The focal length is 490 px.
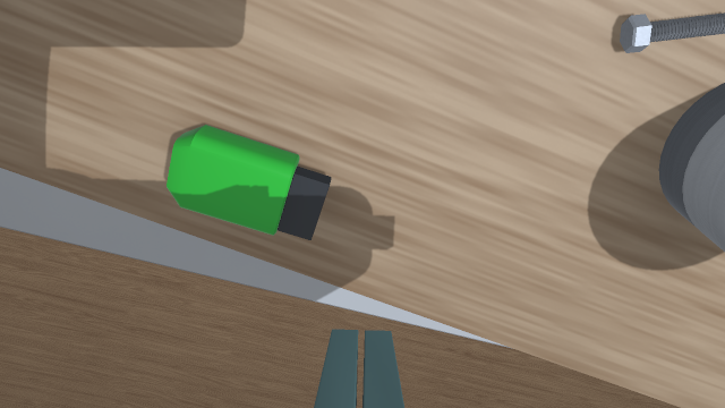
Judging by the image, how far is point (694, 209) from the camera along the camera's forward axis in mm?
152

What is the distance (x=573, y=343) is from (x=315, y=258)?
0.373 feet

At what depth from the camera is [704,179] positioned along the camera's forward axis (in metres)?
0.145

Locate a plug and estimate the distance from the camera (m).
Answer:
(245, 183), 0.159 m

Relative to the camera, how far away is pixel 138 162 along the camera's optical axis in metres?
0.175

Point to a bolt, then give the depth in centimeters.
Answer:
[667,30], 14.3 centimeters

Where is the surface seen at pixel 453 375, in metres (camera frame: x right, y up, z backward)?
(0.208, -0.391, -1.119)

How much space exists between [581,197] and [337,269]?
0.309 ft

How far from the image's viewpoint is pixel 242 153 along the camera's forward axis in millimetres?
156

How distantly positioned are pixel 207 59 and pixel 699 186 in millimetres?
157

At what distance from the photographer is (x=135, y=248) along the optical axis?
0.628 ft

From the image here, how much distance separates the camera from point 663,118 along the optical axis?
162 millimetres

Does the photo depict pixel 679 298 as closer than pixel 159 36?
No

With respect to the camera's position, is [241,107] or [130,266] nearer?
[241,107]

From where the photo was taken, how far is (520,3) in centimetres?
14.8

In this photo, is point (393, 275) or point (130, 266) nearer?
point (393, 275)

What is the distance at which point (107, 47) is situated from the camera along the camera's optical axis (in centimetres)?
15.7

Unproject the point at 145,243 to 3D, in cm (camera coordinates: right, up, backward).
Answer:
(-8.4, -1.5, -19.0)
